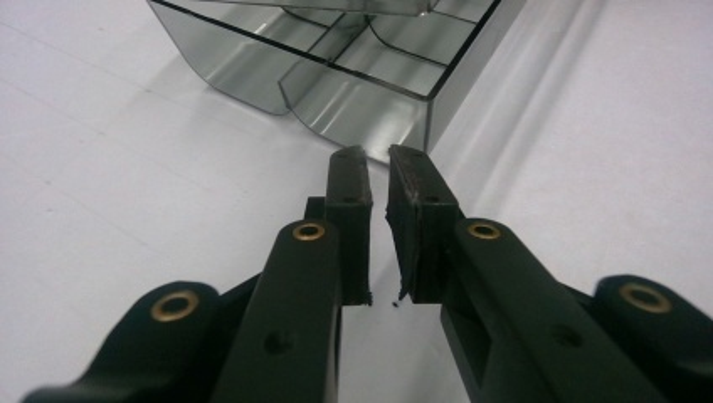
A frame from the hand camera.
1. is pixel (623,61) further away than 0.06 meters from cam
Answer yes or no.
yes
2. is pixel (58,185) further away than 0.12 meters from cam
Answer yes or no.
yes
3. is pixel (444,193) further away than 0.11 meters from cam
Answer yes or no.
no
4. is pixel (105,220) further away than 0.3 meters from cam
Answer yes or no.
no
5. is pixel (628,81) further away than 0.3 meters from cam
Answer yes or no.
no
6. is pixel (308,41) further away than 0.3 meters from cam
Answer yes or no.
no
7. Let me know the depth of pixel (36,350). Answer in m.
0.122 meters
